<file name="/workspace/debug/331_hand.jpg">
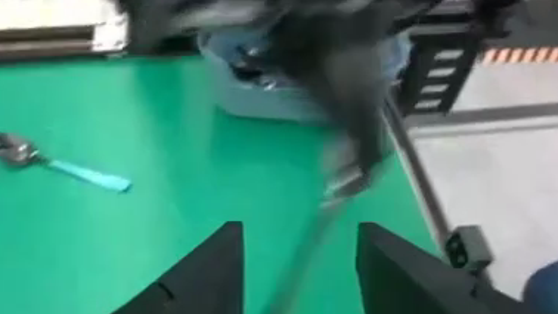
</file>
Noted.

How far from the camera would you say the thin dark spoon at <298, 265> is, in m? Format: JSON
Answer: {"value_m": 0.556}
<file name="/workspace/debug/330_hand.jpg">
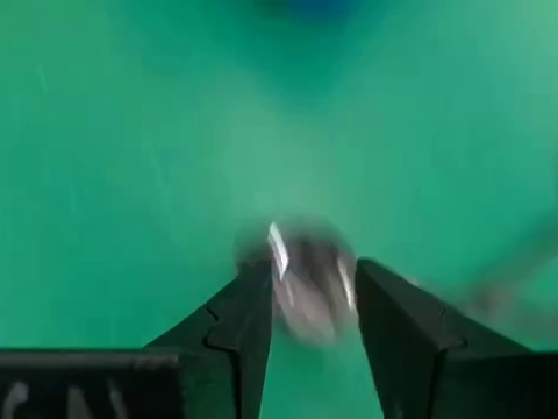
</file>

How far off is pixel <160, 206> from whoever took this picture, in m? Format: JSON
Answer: {"value_m": 0.155}
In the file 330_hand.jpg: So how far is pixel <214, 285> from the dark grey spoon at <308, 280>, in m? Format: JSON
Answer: {"value_m": 0.037}
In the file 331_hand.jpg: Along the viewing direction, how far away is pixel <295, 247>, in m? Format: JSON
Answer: {"value_m": 0.573}
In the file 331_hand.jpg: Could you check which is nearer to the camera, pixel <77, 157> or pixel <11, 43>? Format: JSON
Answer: {"value": "pixel <77, 157>"}
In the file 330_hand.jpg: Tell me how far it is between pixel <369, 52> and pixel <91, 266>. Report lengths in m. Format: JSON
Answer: {"value_m": 0.158}
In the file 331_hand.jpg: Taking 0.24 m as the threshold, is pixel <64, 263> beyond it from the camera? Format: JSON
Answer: {"value": true}
